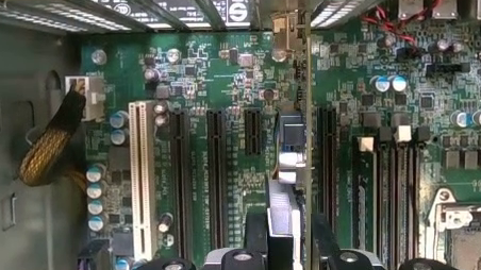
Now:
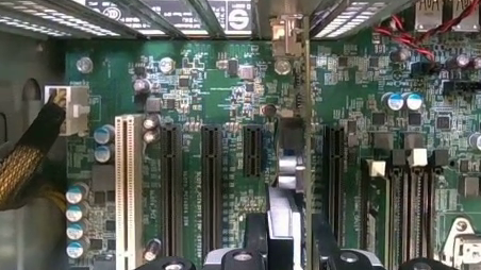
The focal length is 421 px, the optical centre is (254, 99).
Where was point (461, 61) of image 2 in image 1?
[441, 45]
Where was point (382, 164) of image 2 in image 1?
[370, 139]
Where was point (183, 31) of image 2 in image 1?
[188, 24]
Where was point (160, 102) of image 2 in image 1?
[168, 89]
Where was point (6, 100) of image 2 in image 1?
[33, 90]
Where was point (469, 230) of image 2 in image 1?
[451, 199]
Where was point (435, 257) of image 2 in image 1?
[421, 224]
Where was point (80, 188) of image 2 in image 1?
[98, 168]
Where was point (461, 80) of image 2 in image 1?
[442, 63]
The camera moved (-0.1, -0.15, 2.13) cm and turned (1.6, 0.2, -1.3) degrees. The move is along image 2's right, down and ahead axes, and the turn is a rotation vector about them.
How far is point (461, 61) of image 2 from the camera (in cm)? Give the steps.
In image 1: (441, 45)
Lens distortion: small
With the camera's turn undone = (441, 45) rotated by (-1.6, -0.2, 1.3) degrees = (440, 61)
Disparity in x = 440 - 461 = -21 px
Pixels from centre = 440 - 254 = 186 px
Depth = (focal length · move right - pixels from centre · move ahead) / disparity = (421 · (-0.1) - 186 · 2.13) / (-21) = (-42.1 - 396.18) / (-21) = -438.28 / (-21) = 20.9 cm
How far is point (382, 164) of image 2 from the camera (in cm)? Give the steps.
In image 1: (370, 139)
Lens distortion: small
With the camera's turn undone = (370, 139) rotated by (-1.6, -0.2, 1.3) degrees = (368, 153)
Disparity in x = 368 - 382 = -14 px
Pixels from centre = 368 - 254 = 114 px
Depth = (focal length · move right - pixels from centre · move ahead) / disparity = (421 · (-0.1) - 114 · 2.13) / (-14) = (-42.1 - 242.82) / (-14) = -284.92 / (-14) = 20.4 cm
